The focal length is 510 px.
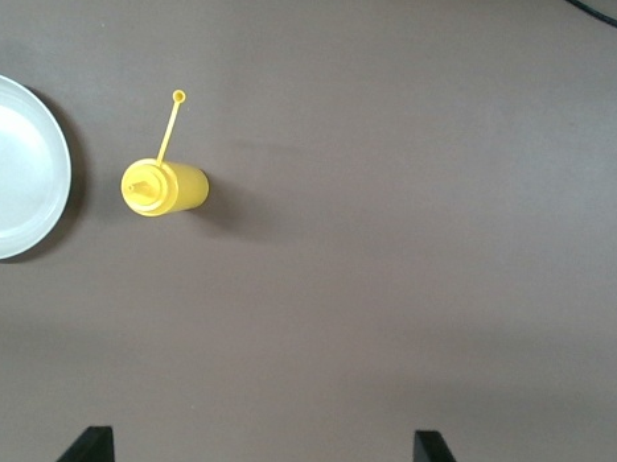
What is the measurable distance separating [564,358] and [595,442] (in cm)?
11.2

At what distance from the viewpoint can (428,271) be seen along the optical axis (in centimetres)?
56.9

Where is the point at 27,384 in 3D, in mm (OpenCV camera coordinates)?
(-326, 179, 577)

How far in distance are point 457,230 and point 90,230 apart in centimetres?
40.6

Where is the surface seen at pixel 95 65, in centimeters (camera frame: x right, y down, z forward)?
(-22.7, -17.6, 54.8)

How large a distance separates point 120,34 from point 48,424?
448 mm

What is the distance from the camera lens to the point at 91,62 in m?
0.547

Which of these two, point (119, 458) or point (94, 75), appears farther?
point (119, 458)

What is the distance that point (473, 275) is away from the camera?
57.0cm

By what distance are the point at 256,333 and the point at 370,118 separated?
0.268 m

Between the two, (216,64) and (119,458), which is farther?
(119,458)

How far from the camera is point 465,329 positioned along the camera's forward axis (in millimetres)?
575

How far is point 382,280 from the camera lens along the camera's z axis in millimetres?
569

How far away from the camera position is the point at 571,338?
1.893 feet

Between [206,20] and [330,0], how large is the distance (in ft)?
0.432

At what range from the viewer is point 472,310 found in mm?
573

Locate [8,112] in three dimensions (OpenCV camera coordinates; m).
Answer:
(-0.320, -0.126, 0.544)

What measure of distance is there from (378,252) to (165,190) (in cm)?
25.3

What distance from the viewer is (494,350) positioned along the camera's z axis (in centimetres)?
57.7

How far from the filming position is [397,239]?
1.856 ft
